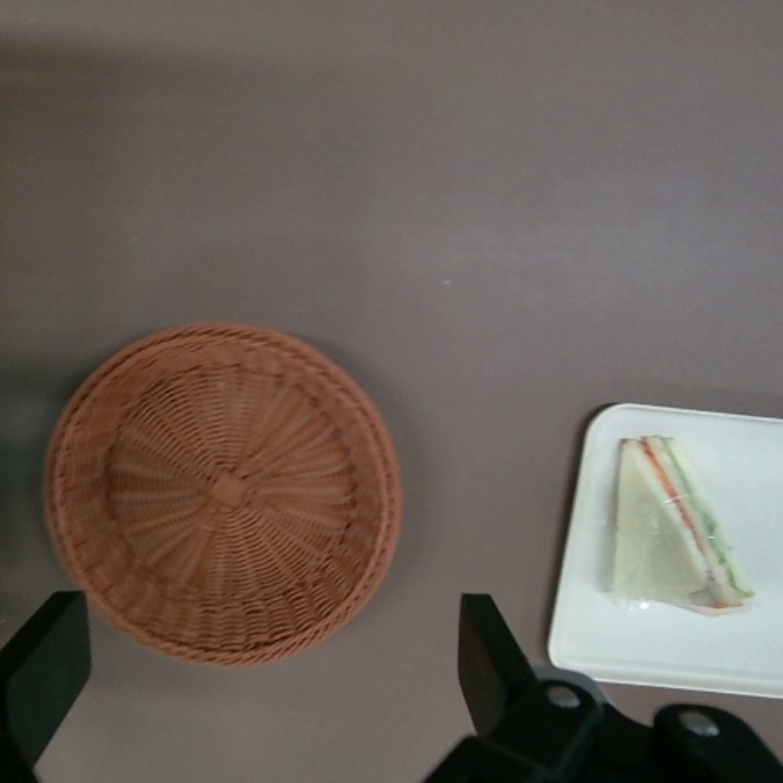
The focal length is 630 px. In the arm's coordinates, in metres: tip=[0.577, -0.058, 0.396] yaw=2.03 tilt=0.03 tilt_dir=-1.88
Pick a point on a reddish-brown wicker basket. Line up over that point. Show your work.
Reddish-brown wicker basket: at (225, 491)
Spot straight below the gripper: (318, 399)
Offset right in the picture ≈ -0.083 m
Offset up in the picture ≈ -0.082 m
Picture right, in the arm's axes = (cos(yaw), sin(yaw)) = (cos(2.03), sin(2.03)) = (-0.443, 0.896)
Picture up, in the arm's axes = (-sin(yaw), cos(yaw)) = (-0.896, -0.443)
Move = offset right × picture right + offset up × picture up = -0.083 × (-0.443, 0.896) + (-0.082) × (-0.896, -0.443) = (0.110, -0.038) m
Goal = tip + move = (0.577, -0.058) + (0.110, -0.038) = (0.687, -0.096) m
Length of the move = √(0.110² + (-0.038)²) = 0.116 m
Already lined up (within 0.02 m)? 0.116 ≥ 0.02, so no
